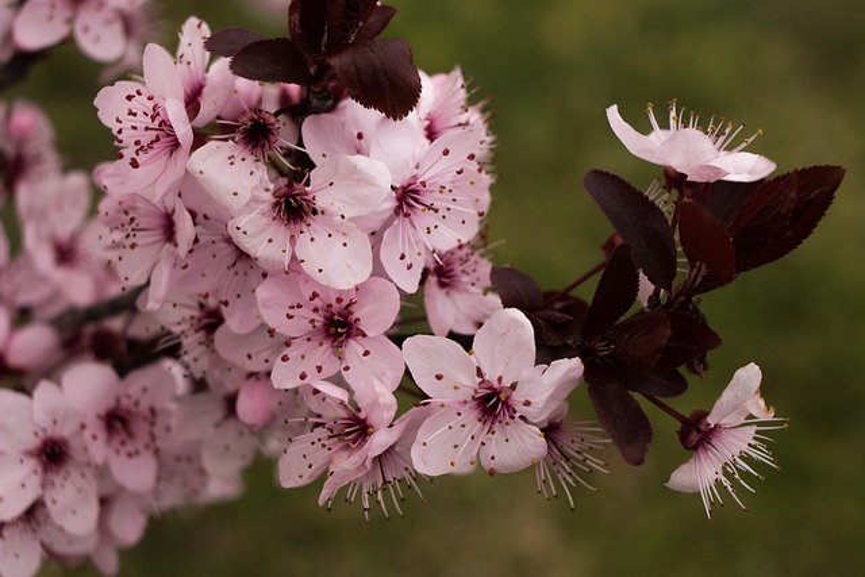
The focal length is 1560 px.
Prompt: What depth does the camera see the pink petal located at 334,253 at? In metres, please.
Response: 0.207 metres.

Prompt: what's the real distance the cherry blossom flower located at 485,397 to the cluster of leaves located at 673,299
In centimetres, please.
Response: 2.9 centimetres.

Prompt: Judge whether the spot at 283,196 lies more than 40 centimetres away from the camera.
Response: No.

